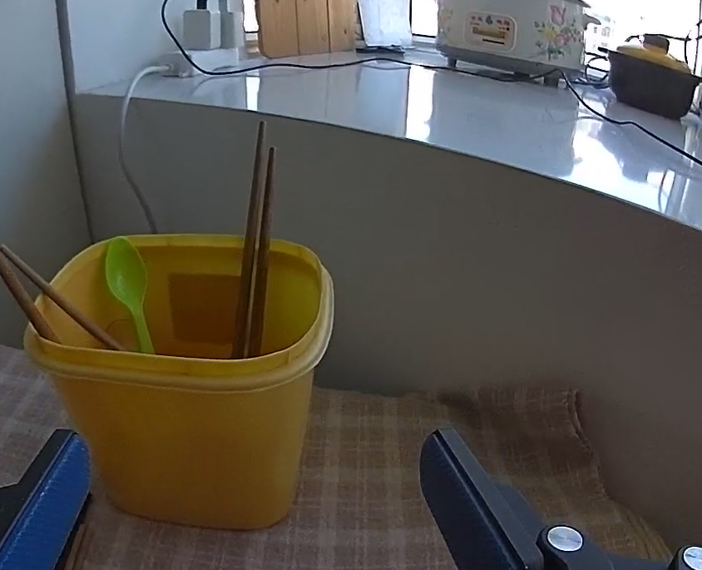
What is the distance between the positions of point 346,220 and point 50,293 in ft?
0.699

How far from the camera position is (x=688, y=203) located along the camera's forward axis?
275 millimetres

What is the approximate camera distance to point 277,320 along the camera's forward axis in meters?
0.293

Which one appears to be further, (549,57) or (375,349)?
(549,57)

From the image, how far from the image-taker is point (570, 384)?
32.2 cm

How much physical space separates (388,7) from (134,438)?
971 millimetres

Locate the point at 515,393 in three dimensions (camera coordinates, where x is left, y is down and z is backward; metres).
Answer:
(-0.117, 0.074, -0.343)

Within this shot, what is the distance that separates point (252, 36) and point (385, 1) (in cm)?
34.9

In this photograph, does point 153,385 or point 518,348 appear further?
point 518,348

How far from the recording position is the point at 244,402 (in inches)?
7.89

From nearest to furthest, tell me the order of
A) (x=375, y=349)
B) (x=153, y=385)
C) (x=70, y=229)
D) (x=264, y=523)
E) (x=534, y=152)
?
(x=153, y=385), (x=264, y=523), (x=534, y=152), (x=375, y=349), (x=70, y=229)

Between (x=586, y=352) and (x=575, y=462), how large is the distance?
0.081 metres

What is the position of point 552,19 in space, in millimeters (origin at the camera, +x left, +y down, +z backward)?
(-307, -377, -631)

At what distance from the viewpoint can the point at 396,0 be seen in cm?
94.3

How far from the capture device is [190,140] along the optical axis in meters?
0.416

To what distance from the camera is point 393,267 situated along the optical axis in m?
0.364

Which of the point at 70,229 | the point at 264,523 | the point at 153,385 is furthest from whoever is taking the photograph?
the point at 70,229

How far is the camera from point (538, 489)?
0.309 m

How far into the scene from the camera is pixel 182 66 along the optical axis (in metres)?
0.540

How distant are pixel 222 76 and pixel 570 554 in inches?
22.78

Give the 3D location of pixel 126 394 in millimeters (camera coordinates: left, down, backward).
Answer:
(93, 46, -196)

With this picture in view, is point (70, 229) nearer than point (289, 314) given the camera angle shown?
No

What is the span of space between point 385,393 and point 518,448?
0.394 feet
